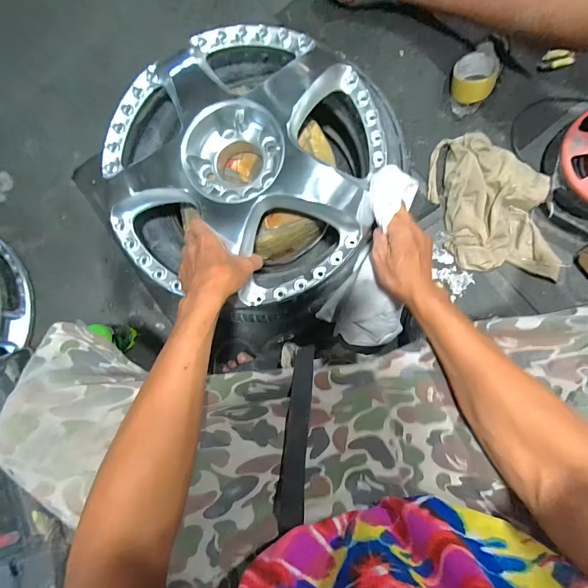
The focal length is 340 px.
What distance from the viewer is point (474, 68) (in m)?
0.717

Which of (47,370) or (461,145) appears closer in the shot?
(47,370)

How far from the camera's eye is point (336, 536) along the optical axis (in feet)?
0.947

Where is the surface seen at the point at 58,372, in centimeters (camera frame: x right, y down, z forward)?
(-23.1, 7.7, 33.8)

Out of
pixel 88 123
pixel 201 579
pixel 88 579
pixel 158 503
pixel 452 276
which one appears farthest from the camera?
pixel 88 123

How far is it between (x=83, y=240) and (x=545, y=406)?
90.8 centimetres

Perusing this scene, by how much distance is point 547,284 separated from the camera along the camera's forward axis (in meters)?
0.691

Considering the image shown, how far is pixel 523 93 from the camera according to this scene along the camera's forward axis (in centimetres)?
70.9

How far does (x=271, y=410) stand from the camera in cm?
37.9

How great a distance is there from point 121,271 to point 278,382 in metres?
0.569

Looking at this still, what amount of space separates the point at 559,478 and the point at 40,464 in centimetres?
44.1

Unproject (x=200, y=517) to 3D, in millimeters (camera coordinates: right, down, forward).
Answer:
(-92, 218, 337)

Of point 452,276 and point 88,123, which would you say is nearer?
point 452,276

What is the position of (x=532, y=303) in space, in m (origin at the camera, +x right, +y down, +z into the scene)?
(0.479, 0.019, 0.694)

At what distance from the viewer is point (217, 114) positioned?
1.663 ft

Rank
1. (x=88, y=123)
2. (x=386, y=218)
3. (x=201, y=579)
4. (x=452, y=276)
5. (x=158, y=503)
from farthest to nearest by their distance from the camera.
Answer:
(x=88, y=123) > (x=452, y=276) > (x=386, y=218) > (x=201, y=579) > (x=158, y=503)

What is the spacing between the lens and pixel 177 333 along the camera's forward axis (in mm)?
363

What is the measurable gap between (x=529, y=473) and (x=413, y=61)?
0.818 metres

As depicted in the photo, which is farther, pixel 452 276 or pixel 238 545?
pixel 452 276

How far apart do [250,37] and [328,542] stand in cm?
67.7

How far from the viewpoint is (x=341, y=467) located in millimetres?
363

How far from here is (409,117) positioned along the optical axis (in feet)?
2.470

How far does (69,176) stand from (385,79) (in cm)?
76.2
